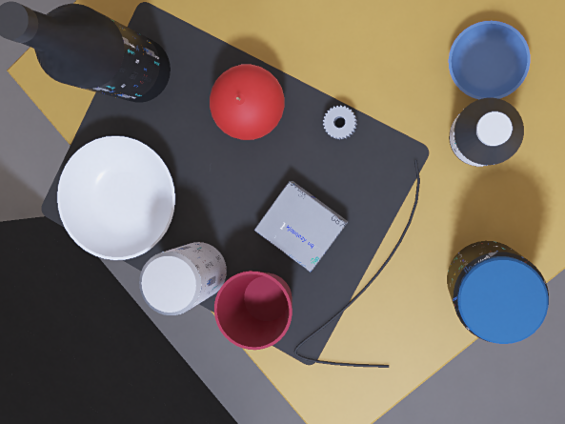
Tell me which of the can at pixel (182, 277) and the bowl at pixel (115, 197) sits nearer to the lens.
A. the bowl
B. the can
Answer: B
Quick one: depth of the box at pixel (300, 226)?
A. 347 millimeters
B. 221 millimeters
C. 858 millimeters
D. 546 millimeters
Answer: C
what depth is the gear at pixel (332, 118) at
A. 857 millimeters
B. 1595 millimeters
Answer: A
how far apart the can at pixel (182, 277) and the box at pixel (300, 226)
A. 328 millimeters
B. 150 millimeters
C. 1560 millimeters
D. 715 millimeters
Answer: B
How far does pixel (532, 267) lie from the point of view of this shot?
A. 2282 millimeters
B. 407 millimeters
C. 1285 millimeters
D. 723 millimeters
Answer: D
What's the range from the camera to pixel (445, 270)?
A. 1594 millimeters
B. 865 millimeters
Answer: B
